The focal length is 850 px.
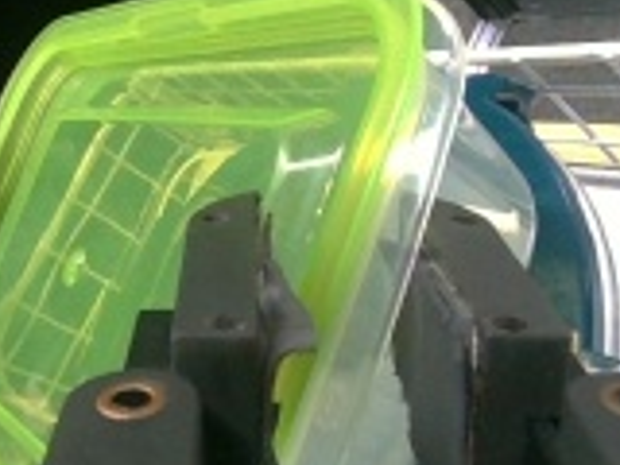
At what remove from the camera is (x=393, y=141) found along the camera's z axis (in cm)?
9.7

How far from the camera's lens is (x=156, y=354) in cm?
8.9

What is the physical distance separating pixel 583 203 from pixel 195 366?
0.095 meters

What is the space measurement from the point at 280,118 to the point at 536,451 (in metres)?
0.102

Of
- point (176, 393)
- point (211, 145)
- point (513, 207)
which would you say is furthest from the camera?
point (211, 145)

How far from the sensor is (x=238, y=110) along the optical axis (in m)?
0.173

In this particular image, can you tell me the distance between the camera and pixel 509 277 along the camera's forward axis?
0.289 ft

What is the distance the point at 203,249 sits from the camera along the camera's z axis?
0.304 feet

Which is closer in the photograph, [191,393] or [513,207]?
[191,393]

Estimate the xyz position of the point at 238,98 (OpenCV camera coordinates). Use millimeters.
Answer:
(-15, -28, 173)

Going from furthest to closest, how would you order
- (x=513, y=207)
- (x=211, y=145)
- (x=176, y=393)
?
1. (x=211, y=145)
2. (x=513, y=207)
3. (x=176, y=393)

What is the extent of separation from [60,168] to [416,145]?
0.427ft

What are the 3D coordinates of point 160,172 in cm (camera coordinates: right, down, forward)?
(-3.4, -1.3, 18.7)

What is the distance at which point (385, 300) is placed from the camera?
97 mm

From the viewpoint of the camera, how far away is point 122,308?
7.70 inches

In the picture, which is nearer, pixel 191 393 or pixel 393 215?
pixel 191 393

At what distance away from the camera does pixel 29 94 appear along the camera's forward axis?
0.206 m

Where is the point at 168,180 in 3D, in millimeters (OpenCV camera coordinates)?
(-32, -12, 186)

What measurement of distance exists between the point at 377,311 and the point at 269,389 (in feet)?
0.069

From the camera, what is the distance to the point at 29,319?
0.215 metres

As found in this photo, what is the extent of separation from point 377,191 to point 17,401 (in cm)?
15.2
